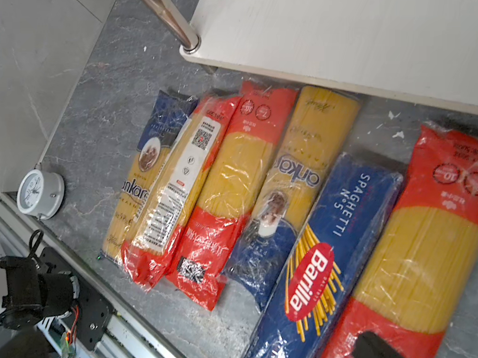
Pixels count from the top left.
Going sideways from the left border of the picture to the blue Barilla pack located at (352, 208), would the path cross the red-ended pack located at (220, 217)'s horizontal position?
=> yes
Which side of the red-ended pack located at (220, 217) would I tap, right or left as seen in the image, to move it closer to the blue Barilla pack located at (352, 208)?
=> left
